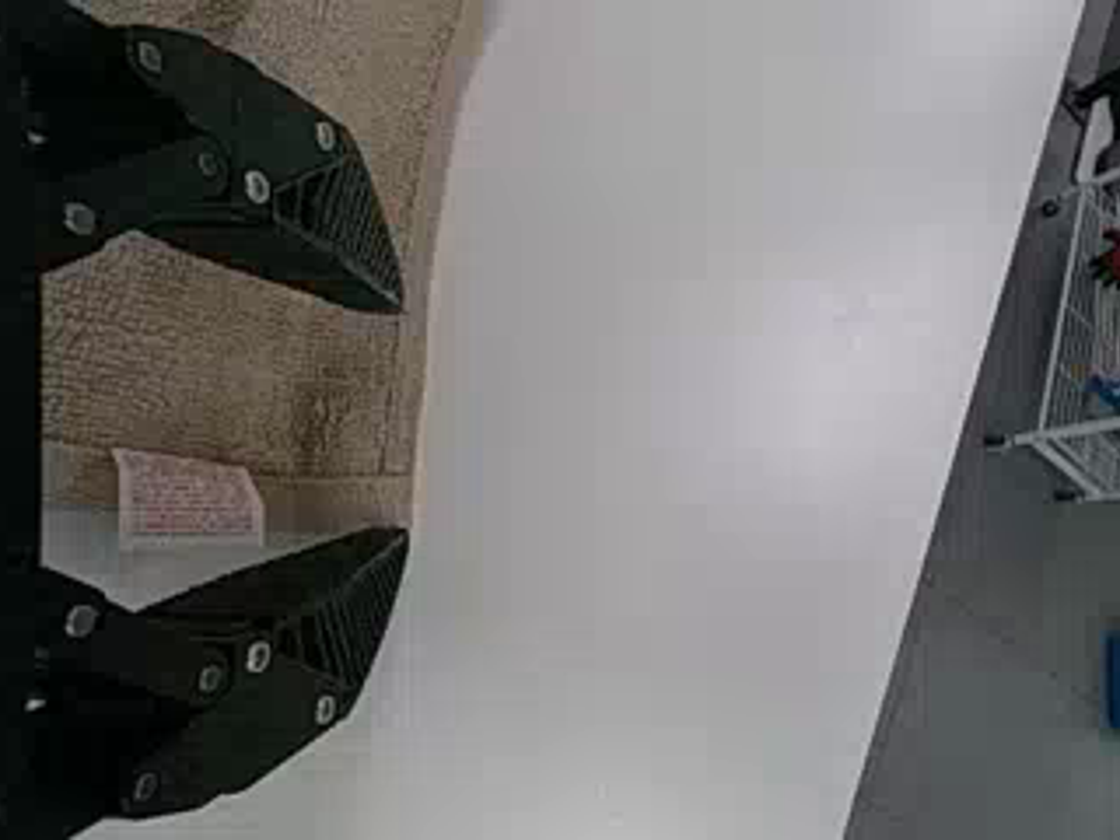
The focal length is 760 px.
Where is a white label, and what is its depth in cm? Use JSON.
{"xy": [187, 502], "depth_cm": 17.2}
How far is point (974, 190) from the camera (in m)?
0.37
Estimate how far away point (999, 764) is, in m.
1.45
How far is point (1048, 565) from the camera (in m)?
1.63
